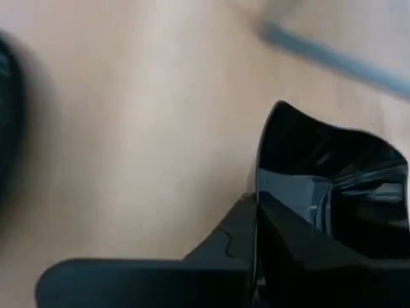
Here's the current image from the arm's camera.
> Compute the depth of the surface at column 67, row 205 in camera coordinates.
about 12.1cm
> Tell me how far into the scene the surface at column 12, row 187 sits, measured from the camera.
about 11.7cm
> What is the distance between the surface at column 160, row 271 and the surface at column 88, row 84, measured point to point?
about 12.5cm
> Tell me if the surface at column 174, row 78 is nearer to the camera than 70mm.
nope
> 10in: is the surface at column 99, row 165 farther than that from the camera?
nope
